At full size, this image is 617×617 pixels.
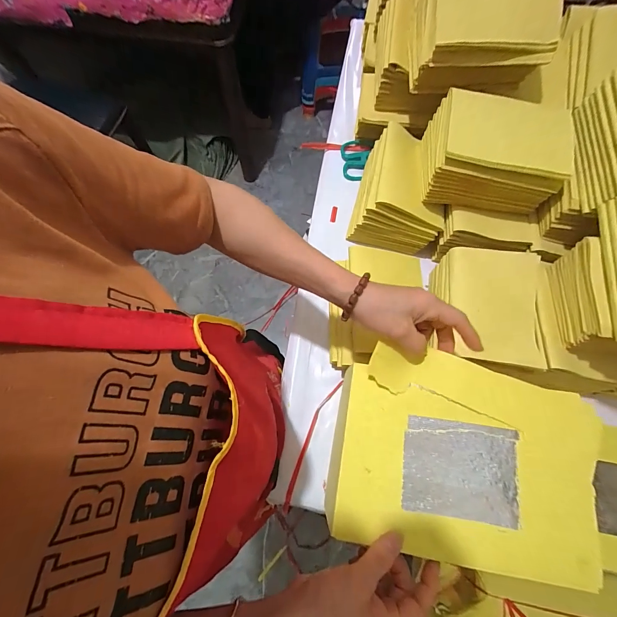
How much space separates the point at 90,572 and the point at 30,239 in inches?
6.38

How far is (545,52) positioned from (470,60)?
0.09 meters

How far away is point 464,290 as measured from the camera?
449 millimetres

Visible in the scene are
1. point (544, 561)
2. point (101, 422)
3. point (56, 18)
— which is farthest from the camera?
point (56, 18)

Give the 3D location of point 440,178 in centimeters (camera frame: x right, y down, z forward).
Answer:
(17.8, -17.6, 42.9)

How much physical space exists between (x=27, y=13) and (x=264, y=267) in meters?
1.59

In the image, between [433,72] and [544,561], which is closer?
[544,561]

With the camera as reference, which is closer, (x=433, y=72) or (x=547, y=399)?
(x=547, y=399)

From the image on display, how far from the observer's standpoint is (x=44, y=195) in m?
0.17

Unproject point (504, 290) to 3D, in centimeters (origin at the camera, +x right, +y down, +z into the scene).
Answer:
(26.3, -2.4, 42.6)

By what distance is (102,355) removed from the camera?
164 mm

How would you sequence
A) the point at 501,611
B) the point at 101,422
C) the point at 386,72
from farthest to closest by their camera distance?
the point at 501,611 > the point at 386,72 > the point at 101,422

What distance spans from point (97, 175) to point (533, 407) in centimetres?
41.1

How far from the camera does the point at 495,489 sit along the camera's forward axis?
0.950 ft

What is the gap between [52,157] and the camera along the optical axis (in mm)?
174

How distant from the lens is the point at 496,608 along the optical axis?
729mm

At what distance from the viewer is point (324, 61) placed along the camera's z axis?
1643 mm

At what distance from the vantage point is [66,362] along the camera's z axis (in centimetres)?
14.9

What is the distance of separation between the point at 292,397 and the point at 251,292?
1102mm

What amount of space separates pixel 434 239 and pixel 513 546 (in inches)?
15.23

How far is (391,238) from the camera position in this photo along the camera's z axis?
20.32 inches

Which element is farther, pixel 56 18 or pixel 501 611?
pixel 56 18

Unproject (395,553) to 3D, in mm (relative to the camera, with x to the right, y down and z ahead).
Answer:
(74, 208, 270)
